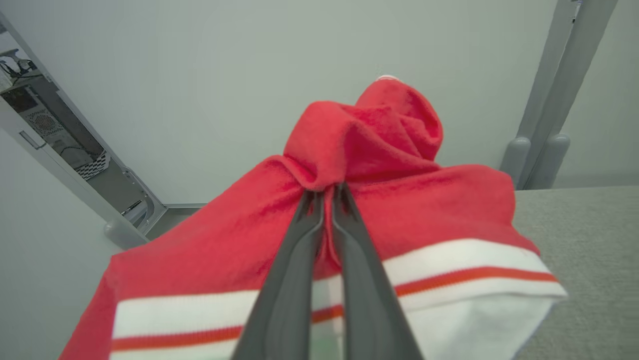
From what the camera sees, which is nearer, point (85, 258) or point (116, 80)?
point (85, 258)

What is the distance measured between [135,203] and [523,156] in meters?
0.962

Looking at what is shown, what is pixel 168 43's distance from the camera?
1.421 ft

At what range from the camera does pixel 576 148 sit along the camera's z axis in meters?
0.437

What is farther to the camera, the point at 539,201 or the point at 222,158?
the point at 222,158

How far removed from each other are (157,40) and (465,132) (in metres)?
0.593

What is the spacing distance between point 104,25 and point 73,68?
154 millimetres

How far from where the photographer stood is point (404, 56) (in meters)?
0.389

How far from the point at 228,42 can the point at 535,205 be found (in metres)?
0.476

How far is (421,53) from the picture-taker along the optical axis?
15.05 inches

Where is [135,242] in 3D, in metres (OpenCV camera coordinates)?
(-0.411, 0.157, 0.534)

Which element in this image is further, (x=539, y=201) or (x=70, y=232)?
(x=70, y=232)

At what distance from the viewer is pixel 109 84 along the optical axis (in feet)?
1.662

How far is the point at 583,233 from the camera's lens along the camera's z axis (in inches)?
6.66

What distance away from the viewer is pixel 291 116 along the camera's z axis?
1.615 feet

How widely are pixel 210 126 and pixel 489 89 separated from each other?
54.6 centimetres

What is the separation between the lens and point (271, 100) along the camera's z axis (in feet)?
1.563

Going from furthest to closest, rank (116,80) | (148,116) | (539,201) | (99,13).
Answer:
(148,116) > (116,80) > (99,13) > (539,201)

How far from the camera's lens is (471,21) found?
34.3cm

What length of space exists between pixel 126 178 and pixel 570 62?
1057 millimetres

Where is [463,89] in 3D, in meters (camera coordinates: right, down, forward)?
(0.245, -0.140, 0.407)

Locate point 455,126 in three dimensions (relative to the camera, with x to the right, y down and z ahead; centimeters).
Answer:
(25.4, -8.6, 45.2)

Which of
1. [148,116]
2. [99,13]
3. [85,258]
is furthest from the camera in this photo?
[148,116]
